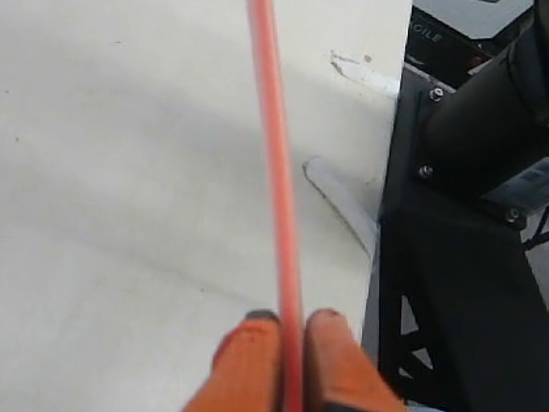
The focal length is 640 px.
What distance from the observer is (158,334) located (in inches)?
11.78

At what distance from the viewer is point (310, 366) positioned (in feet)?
0.311

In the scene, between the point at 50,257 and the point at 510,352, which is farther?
the point at 510,352

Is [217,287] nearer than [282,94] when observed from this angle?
Yes

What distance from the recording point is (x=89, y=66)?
35.1 centimetres

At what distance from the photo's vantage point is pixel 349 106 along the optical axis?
413mm

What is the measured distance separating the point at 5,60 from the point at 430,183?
0.245 meters

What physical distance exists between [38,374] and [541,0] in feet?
0.992

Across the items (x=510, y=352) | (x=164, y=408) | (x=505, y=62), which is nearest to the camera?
(x=164, y=408)

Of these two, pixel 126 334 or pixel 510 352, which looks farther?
pixel 510 352

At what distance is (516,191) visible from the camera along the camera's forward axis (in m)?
0.380

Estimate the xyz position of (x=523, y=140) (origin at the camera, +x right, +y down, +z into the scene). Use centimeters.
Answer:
(13.3, -3.5, 34.2)

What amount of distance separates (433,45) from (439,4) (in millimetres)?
94

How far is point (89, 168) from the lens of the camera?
323 millimetres

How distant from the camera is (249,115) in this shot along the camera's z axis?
1.244ft

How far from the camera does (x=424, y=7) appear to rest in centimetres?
130.4

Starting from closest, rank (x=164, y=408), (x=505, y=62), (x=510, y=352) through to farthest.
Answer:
(x=164, y=408), (x=505, y=62), (x=510, y=352)

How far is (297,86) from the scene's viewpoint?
404 millimetres

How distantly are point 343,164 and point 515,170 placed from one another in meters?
0.099

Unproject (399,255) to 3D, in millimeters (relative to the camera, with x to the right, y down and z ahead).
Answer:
(74, 30, 382)

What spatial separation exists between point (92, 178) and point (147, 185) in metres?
0.027

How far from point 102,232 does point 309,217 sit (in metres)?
0.114

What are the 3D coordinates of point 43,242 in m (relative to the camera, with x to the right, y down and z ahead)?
(-0.105, 0.017, 0.298)
